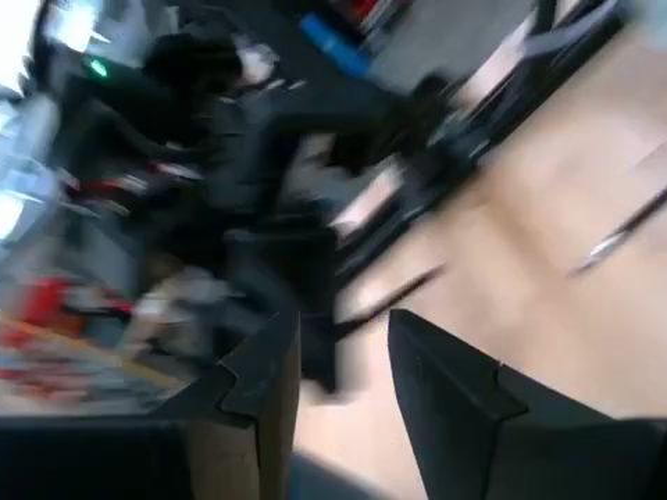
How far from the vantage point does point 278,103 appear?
0.586ft

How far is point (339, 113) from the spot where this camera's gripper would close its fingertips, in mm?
109

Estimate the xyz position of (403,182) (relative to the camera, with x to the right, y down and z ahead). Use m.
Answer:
(0.096, -0.094, 0.634)

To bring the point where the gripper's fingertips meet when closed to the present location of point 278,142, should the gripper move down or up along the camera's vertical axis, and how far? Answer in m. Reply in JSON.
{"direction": "up", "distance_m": 0.064}

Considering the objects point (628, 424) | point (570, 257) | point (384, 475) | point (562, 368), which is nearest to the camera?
point (628, 424)

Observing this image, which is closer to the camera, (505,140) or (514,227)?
(514,227)

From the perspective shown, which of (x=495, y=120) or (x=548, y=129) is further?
(x=495, y=120)

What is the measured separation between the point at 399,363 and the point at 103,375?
308.2 cm

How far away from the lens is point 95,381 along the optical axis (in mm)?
2755

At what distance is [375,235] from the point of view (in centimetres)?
64.2

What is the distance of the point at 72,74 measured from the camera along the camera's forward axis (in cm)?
21.6

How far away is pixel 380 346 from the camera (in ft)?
1.726

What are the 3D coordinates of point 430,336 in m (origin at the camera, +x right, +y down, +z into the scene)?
(0.018, 0.017, 0.088)

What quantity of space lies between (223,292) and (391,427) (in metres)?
0.283

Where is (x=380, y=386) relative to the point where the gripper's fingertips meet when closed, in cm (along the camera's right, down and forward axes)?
(4.7, 12.8, 38.1)

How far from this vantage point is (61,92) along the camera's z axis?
215mm

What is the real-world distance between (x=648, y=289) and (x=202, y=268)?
299 mm

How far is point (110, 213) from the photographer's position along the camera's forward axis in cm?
21.1

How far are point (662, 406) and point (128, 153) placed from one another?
342 millimetres

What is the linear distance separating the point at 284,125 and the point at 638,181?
32.4 centimetres

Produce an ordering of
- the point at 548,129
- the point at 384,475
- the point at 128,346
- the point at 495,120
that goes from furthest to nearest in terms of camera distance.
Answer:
1. the point at 128,346
2. the point at 495,120
3. the point at 548,129
4. the point at 384,475

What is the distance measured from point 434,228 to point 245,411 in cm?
52.0

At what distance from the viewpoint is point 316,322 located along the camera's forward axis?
0.209 metres

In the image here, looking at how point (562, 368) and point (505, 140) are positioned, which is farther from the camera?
point (505, 140)

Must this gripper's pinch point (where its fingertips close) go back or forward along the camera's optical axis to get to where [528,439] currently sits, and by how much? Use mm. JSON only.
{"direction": "back", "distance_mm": 57}

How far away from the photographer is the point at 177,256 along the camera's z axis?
8.88 inches

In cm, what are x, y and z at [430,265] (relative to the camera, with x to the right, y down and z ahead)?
(11.1, 1.9, 52.8)
